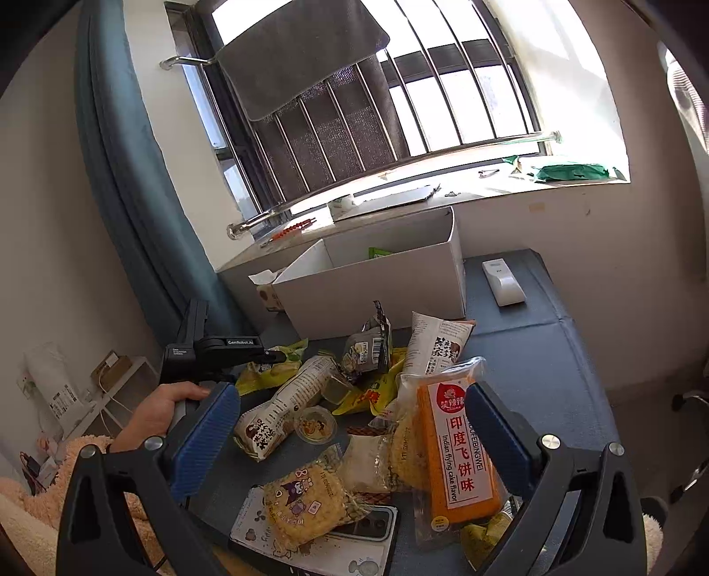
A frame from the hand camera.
Nearer to camera: the box near 381,284, or the Kuromi-print cake near 310,501?

The Kuromi-print cake

Nearer to camera: the bag near 266,368, or the long white cracker pack near 288,399?

The long white cracker pack

Nearer to camera: the orange flying-cake pack near 457,448, or the white remote near 503,282?

The orange flying-cake pack

Nearer to camera: the spot at 526,332, or the phone near 368,527?

The phone near 368,527

Nearer to camera: the spot at 349,477, or the spot at 494,226?

The spot at 349,477

Nearer to camera: the spot at 366,390, or the spot at 553,256?

The spot at 366,390

